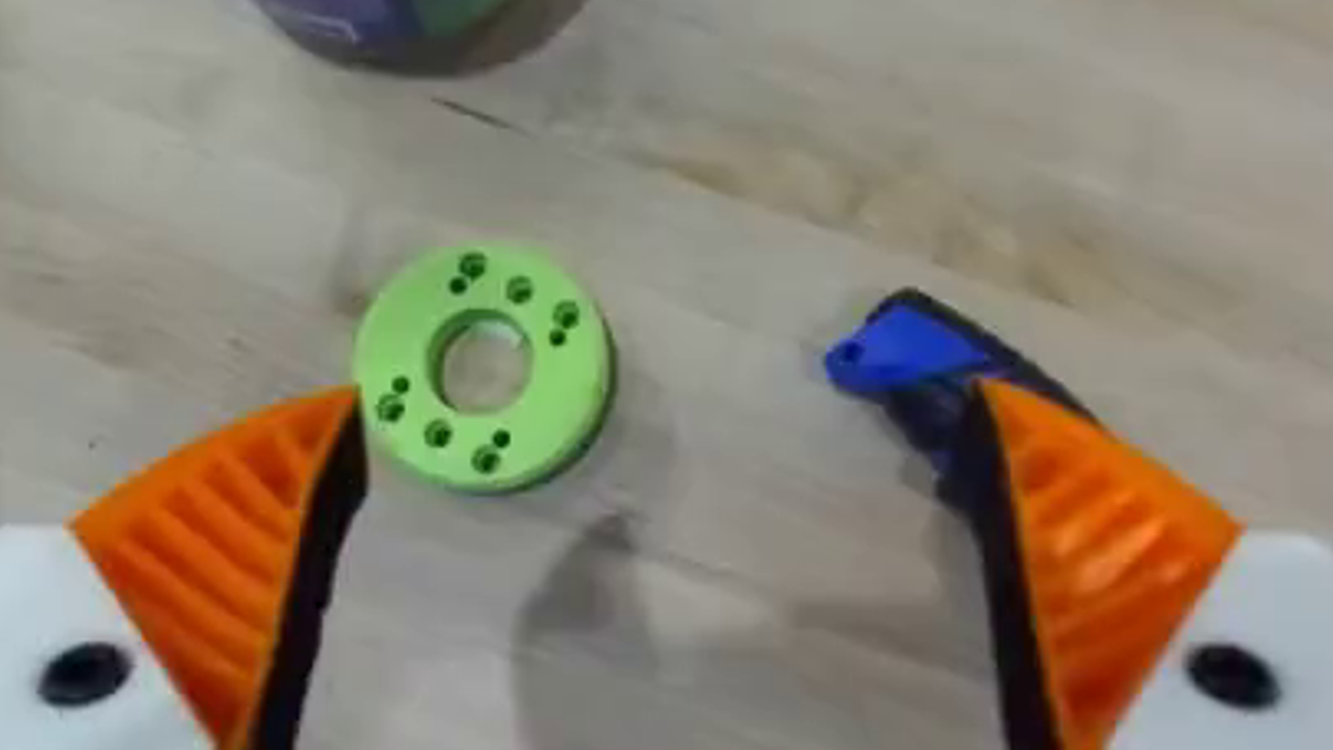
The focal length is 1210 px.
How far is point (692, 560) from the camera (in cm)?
42.0
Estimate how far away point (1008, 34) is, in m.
0.462
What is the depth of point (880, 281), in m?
0.441
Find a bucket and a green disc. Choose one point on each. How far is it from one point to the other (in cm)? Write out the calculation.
Bucket: pixel (376, 1), depth ~ 39.9 cm
Green disc: pixel (501, 449), depth ~ 41.3 cm
Gap across the image ~ 15.5 cm
Depth gap = 41.3 - 39.9 = 1.4 cm
Distance = sqrt(gap across the image**2 + depth gap**2) = sqrt(15.5**2 + 1.4**2) = 15.6 cm
